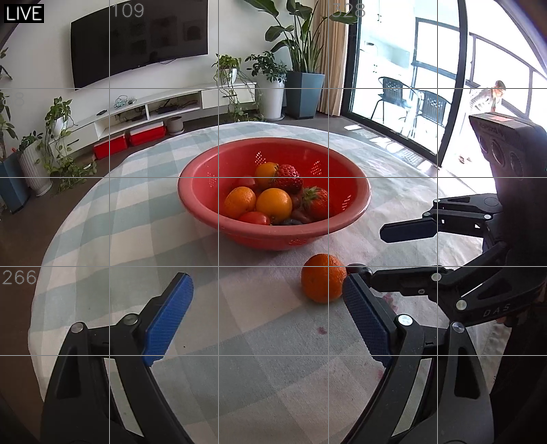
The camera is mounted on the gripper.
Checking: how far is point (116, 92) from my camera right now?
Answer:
About 1629 mm
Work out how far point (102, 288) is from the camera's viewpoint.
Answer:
About 164 mm
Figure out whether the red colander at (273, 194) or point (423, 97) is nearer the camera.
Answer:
The red colander at (273, 194)
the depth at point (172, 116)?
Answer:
About 2043 mm
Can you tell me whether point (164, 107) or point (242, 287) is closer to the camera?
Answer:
Point (242, 287)
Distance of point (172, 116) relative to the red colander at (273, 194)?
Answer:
About 2409 mm
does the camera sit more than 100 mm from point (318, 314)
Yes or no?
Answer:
Yes
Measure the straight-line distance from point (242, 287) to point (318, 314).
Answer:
About 72 mm
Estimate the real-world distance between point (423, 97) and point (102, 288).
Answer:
About 2978 mm
